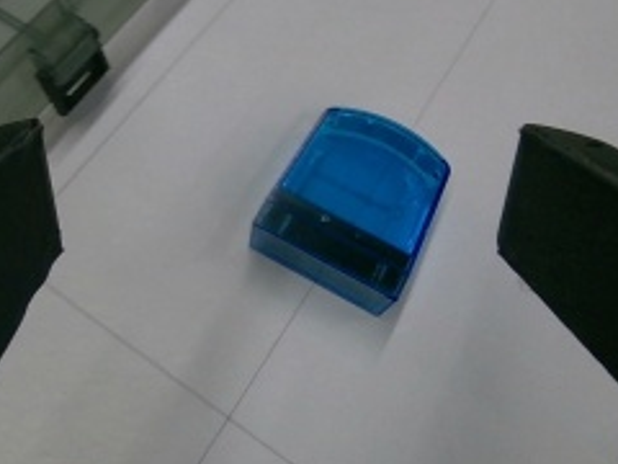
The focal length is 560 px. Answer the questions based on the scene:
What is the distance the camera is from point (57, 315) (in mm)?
176

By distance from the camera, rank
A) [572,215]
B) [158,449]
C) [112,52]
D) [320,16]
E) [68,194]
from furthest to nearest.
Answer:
1. [320,16]
2. [112,52]
3. [68,194]
4. [158,449]
5. [572,215]

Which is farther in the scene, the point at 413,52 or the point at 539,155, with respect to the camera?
the point at 413,52

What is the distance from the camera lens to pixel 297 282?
192 millimetres

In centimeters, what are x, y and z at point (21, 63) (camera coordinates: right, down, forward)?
(-9.3, -5.5, 16.9)

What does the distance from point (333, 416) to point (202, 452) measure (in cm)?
4.2

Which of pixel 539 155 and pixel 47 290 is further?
pixel 47 290

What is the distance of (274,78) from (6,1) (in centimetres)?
11.7

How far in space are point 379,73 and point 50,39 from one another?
125 mm

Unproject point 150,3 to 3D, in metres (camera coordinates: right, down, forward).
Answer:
(-0.066, -0.096, 0.224)

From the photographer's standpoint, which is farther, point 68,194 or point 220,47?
point 220,47

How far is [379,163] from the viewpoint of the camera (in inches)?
7.54

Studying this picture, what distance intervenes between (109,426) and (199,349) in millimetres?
36

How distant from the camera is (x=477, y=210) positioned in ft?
0.693

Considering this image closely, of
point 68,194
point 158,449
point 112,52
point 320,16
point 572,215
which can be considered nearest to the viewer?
point 572,215

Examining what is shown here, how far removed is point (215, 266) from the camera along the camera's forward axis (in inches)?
7.45

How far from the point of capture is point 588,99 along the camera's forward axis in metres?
0.236

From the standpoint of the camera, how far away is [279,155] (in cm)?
20.7

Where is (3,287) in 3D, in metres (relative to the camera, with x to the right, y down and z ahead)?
(-0.045, 0.008, 0.079)

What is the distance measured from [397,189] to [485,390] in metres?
0.070

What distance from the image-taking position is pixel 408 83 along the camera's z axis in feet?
0.744

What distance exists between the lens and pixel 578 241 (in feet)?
0.289

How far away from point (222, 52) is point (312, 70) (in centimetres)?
3.7
